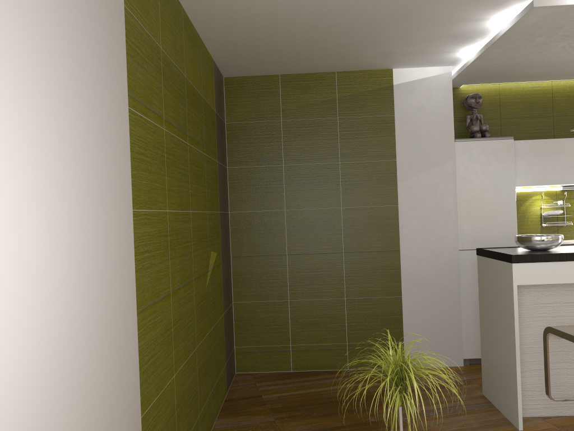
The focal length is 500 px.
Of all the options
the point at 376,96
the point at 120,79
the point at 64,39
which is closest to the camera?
the point at 64,39

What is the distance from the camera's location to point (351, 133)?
15.0ft

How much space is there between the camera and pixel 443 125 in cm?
456

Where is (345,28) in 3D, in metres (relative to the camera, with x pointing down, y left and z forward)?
(-1.32, -0.41, 3.52)

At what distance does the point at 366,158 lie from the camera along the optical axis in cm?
458

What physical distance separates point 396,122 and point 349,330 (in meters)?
1.96

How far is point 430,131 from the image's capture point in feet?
15.0

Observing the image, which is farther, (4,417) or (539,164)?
(539,164)

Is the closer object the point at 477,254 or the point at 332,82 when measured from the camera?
the point at 477,254

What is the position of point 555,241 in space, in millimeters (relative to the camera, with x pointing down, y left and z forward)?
(178, -1832, 3387)

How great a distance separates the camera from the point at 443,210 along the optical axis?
4560 mm

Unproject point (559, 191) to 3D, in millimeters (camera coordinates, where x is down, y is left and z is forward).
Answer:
(-245, -2730, 4987)

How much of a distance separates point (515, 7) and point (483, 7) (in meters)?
0.22

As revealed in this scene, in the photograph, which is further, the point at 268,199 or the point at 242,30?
the point at 268,199

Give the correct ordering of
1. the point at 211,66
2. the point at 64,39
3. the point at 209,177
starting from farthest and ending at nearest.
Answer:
the point at 211,66 → the point at 209,177 → the point at 64,39

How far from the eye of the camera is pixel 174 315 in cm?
256

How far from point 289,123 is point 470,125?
1869 millimetres

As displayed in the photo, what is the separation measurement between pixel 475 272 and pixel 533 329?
1174 millimetres

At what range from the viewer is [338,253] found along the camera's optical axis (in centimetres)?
459

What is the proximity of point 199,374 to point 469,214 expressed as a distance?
2.83 meters

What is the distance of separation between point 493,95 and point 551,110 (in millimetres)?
595

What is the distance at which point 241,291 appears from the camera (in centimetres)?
462

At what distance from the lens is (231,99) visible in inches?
182
